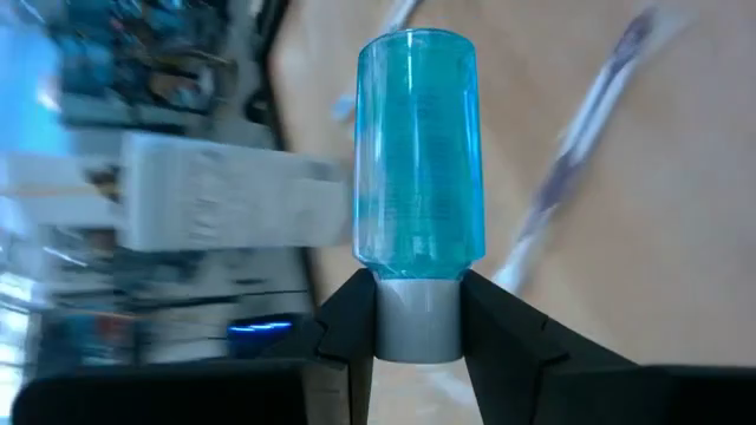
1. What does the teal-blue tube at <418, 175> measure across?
About 34mm.
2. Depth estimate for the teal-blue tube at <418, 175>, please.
About 96mm.
